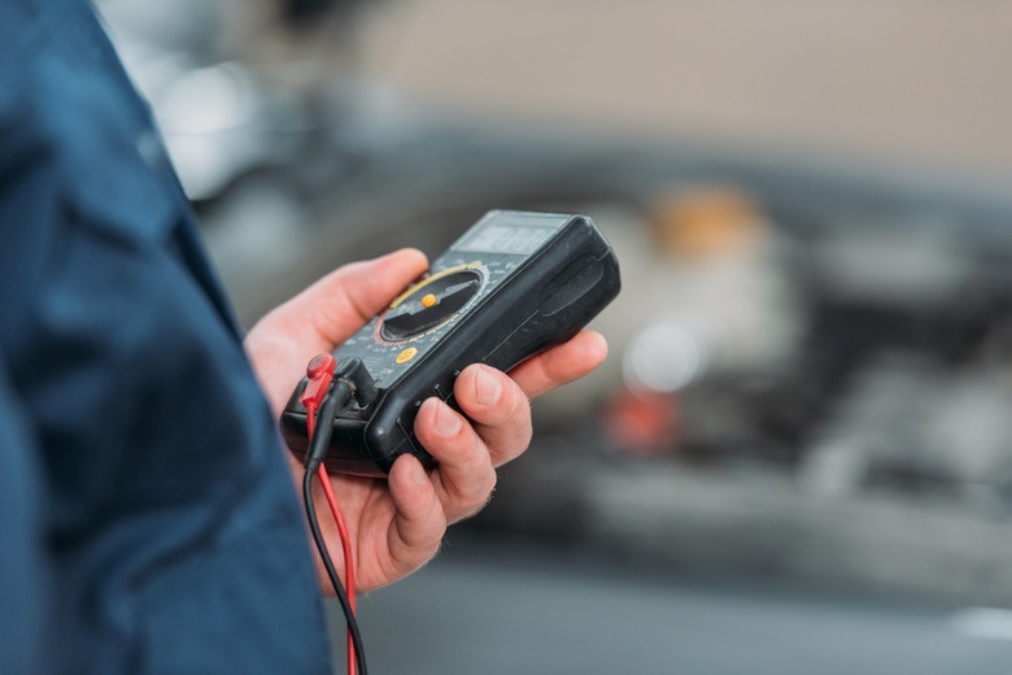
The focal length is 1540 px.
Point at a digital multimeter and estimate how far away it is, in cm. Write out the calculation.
Location: (463, 327)
Opposite edges: (295, 452), (593, 226)
Size in the image = sqrt((593 - 295)^2 + (452 - 226)^2) = 374 px
Actual size ≈ 13.0 cm
Depth = focal length * actual size / size in the image = 1540 * 13.0 / 374 = 53.5 cm
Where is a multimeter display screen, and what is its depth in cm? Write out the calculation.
Location: (505, 239)
Opposite edges: (453, 247), (550, 235)
Size in the image = sqrt((550 - 453)^2 + (247 - 235)^2) = 98 px
Actual size ≈ 3.6 cm
Depth = focal length * actual size / size in the image = 1540 * 3.6 / 98 = 56.6 cm
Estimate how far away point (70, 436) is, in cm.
39.9
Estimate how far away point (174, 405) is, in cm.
41.2
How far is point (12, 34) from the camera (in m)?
0.404
